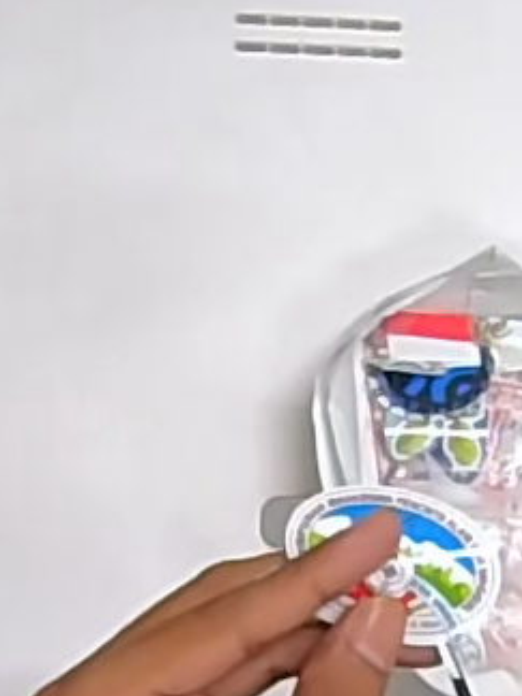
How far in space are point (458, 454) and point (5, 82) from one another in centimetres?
28.6

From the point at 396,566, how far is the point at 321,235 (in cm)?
32.2

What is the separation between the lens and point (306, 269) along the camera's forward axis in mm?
604

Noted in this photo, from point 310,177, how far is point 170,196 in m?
0.07

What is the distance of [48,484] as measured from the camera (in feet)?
1.86

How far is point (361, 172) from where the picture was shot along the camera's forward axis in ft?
2.04

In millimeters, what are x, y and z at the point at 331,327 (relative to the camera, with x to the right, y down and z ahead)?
(34, -9, 590)

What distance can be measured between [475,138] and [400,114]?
0.04m

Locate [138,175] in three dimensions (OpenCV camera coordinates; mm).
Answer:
(-59, -83, 625)

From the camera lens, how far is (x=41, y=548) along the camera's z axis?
557 millimetres

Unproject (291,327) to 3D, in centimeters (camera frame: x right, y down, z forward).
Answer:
(1.4, -0.9, 59.2)

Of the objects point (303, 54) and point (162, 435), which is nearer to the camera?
point (162, 435)

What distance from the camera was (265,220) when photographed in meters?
0.61

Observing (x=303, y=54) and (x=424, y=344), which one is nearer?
(x=424, y=344)

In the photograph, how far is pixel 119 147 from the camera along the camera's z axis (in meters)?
0.63

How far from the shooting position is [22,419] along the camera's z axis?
1.904 feet

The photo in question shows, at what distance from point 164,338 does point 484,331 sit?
15.2 centimetres

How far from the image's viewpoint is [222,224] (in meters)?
0.62

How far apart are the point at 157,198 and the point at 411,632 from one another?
35.8 cm

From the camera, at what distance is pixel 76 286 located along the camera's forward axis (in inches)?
23.88
